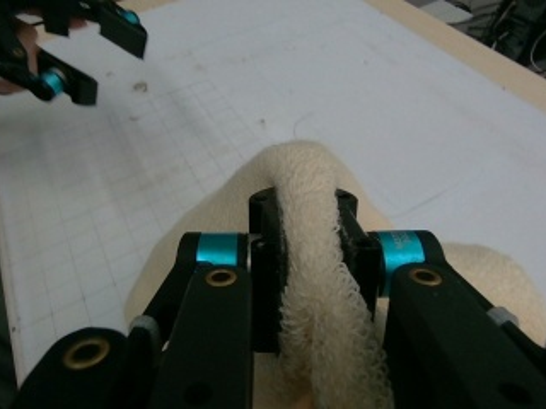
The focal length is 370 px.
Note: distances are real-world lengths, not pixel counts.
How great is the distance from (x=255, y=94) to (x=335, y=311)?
35.8 centimetres

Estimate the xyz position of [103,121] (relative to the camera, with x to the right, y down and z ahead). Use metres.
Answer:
(-0.181, -0.088, 0.388)

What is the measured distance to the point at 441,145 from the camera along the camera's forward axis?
353 millimetres

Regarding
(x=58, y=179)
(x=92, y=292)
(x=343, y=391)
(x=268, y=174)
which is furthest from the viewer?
(x=58, y=179)

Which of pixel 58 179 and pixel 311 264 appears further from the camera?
pixel 58 179

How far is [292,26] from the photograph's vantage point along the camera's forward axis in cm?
49.1

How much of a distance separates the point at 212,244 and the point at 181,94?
1.192 feet

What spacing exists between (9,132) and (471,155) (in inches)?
18.34

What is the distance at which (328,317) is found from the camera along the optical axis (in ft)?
0.264

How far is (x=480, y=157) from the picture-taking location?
1.121 feet

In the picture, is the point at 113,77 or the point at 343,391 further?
the point at 113,77

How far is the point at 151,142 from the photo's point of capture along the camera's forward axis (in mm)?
366

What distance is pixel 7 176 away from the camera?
0.346m

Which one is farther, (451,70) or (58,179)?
(451,70)

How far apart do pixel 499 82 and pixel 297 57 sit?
0.225 metres

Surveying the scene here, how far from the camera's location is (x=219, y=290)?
0.218 feet

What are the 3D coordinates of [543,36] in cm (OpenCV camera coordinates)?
(98.7, -61.4, 137.8)

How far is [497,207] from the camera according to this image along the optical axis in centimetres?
30.9

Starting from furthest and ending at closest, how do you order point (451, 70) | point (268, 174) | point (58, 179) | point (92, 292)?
1. point (451, 70)
2. point (58, 179)
3. point (92, 292)
4. point (268, 174)

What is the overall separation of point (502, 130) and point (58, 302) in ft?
1.368

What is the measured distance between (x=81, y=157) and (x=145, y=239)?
127 millimetres

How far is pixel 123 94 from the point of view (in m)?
0.415

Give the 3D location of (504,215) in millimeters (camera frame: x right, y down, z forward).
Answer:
(186, 9, 304)
